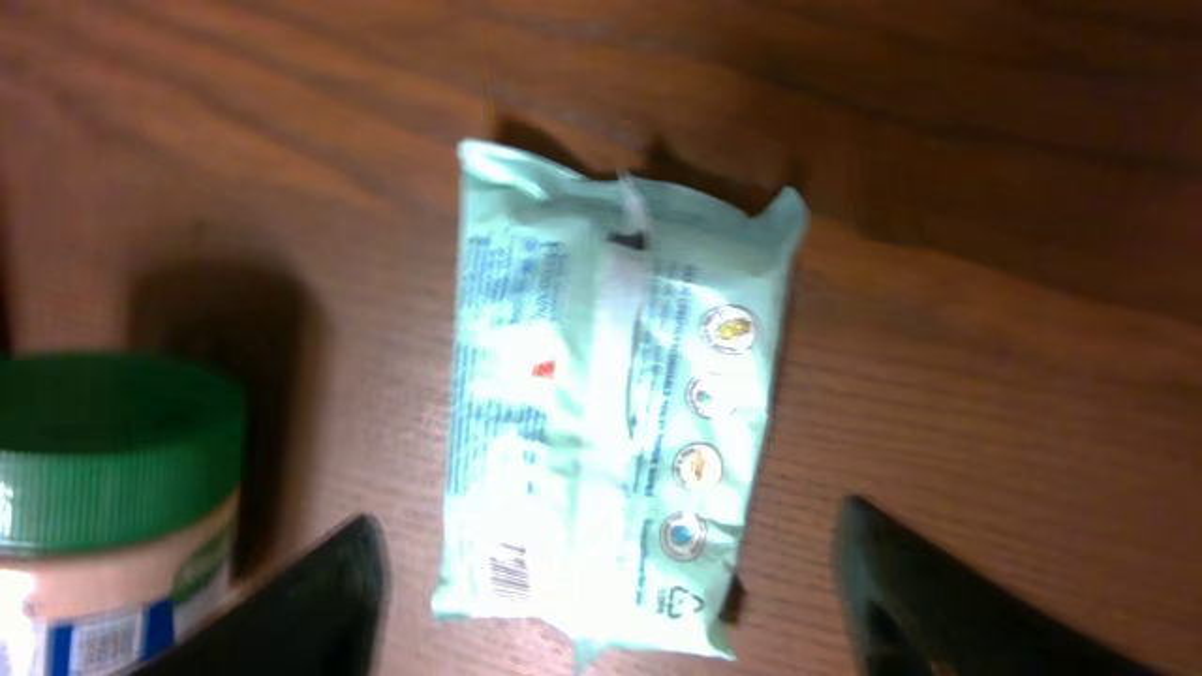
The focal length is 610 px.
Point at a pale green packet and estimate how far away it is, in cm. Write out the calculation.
Location: (624, 275)
Edges: (453, 389), (762, 438)
Span in the image = √((762 - 453)² + (438 - 389)²) = 313 px
Real span ≈ 7.7 cm
Distance from the camera = focal length × real span / span in the image = 610 × 7.7 / 313 = 15.0 cm
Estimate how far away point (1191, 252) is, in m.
0.137
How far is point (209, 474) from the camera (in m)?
0.153
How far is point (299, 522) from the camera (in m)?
0.192
